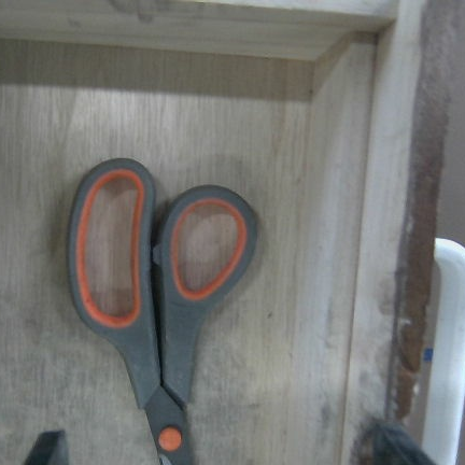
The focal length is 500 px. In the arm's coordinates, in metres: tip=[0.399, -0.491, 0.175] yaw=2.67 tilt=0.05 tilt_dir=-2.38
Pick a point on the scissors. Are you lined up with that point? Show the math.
Scissors: at (169, 306)
Spot straight below the gripper: (206, 382)
Gap right in the image ≈ -0.015 m
Gap up in the image ≈ 0.036 m
Image right, in the arm's axes = (cos(yaw), sin(yaw)) = (cos(2.67), sin(2.67)) = (-0.891, 0.454)
Image up, in the arm's axes = (-sin(yaw), cos(yaw)) = (-0.454, -0.891)
Move = gap right · image right + gap up · image up = -0.015 · (-0.891, 0.454) + 0.036 · (-0.454, -0.891) = (-0.003, -0.039) m
Goal = tip + move = (0.399, -0.491) + (-0.003, -0.039) = (0.396, -0.530) m
Distance to move = √((-0.003)² + (-0.039)²) = 0.039 m
Lined up (within 0.02 m)? 0.039 ≥ 0.02, so no
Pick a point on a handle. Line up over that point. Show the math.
Handle: at (130, 330)
Spot straight below the gripper: (206, 382)
Gap right in the image ≈ -0.032 m
Gap up in the image ≈ 0.027 m
Image right, in the arm's axes = (cos(yaw), sin(yaw)) = (cos(2.67), sin(2.67)) = (-0.891, 0.454)
Image up, in the arm's axes = (-sin(yaw), cos(yaw)) = (-0.454, -0.891)
Move = gap right · image right + gap up · image up = -0.032 · (-0.891, 0.454) + 0.027 · (-0.454, -0.891) = (0.016, -0.039) m
Goal = tip + move = (0.399, -0.491) + (0.016, -0.039) = (0.415, -0.530) m
Distance to move = √(0.016² + (-0.039)²) = 0.042 m
Lined up before moving (within 0.02 m)? 0.042 ≥ 0.02, so no
